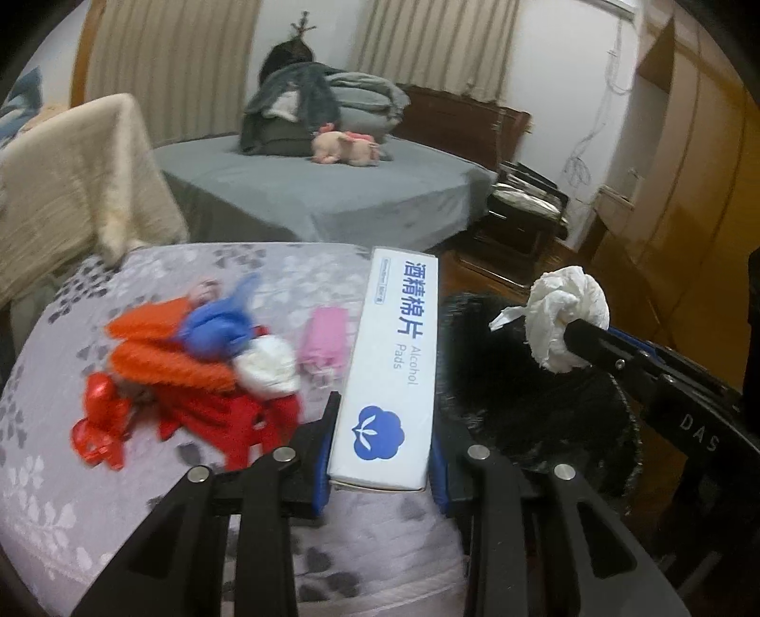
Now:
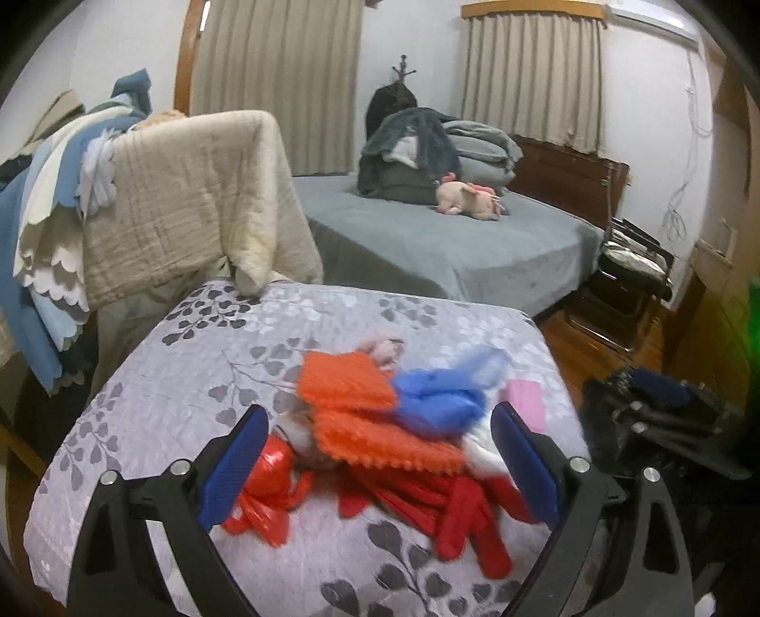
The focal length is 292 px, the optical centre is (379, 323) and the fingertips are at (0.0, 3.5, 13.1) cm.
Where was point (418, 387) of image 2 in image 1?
[201, 317]
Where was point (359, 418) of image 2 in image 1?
[151, 348]
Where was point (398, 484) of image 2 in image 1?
[190, 406]
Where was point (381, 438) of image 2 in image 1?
[162, 362]
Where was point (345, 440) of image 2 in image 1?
[131, 365]
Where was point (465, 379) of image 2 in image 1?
[228, 304]
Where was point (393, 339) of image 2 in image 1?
[208, 282]
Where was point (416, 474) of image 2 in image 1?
[193, 393]
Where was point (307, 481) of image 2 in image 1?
[123, 407]
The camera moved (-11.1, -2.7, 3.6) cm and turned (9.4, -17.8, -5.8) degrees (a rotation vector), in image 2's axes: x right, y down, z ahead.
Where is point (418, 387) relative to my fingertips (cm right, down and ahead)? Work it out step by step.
Same point in image 1: (201, 317)
Lens distortion: too large to triangulate
Estimated depth ≈ 21.6 cm
Right of the camera = (x − centre x) × depth ÷ focal length = (418 − 379) × 21.6 ÷ 292 = 2.9 cm
Down from the camera = (y − centre y) × depth ÷ focal length = (387 − 323) × 21.6 ÷ 292 = 4.7 cm
From the fingertips = (right, down, depth) − fingertips = (2.9, 4.7, 21.6) − (0.0, 3.5, 13.1) = (2.9, 1.2, 8.5) cm
Would closing now pinch that exact spot? no
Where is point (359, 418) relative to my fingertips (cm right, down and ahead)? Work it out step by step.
Same point in image 1: (151, 348)
Lens distortion: too large to triangulate
Estimated depth ≈ 18.4 cm
Right of the camera ≈ -1.3 cm
Down from the camera ≈ 6.2 cm
From the fingertips = (right, down, depth) − fingertips = (-1.3, 6.2, 18.4) − (0.0, 3.5, 13.1) = (-1.3, 2.7, 5.3) cm
Would closing now pinch that exact spot? no
